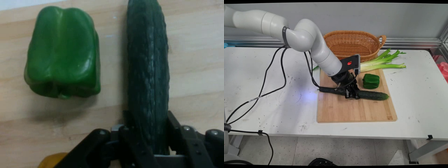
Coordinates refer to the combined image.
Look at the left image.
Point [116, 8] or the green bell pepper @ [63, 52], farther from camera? point [116, 8]
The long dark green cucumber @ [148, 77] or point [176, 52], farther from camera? point [176, 52]
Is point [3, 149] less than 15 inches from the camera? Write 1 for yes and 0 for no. 1
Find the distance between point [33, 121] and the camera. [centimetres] 21.6 centimetres
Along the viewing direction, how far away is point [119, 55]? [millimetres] 228 millimetres
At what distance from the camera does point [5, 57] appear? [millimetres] 238 millimetres
